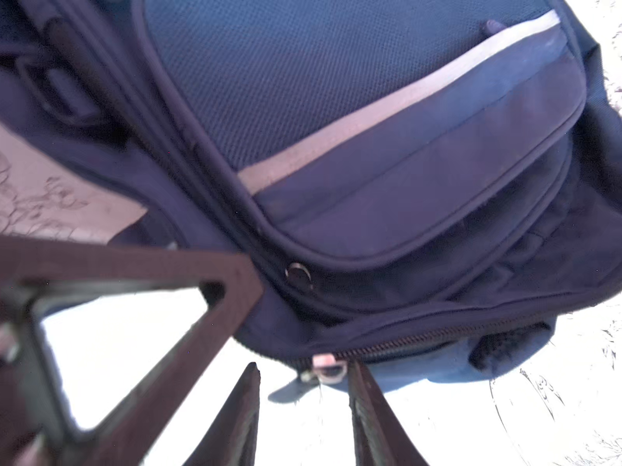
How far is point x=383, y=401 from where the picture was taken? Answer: about 7.5 cm
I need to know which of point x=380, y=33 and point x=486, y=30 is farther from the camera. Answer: point x=486, y=30
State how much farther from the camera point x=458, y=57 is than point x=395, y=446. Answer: about 7.6 cm
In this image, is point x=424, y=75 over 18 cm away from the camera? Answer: no
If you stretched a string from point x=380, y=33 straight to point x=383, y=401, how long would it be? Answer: about 14.5 cm
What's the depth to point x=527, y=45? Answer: about 15.8 cm
